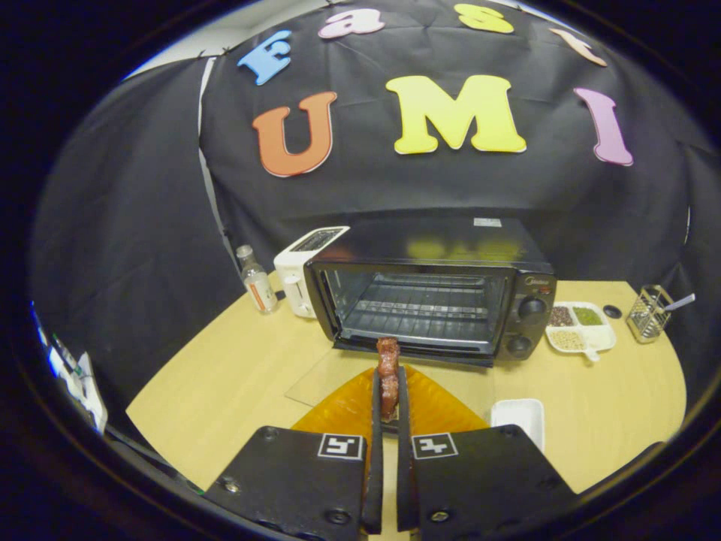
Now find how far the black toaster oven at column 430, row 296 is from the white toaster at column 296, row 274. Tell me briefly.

I get 10.7 inches.

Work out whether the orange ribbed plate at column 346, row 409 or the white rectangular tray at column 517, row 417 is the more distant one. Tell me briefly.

Probably the white rectangular tray.

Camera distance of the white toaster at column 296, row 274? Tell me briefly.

Maybe 18.4 inches.

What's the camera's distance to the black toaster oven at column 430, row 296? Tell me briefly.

It's about 18.5 inches away.

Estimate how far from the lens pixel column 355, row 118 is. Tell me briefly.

Roughly 22.5 inches from the viewpoint.

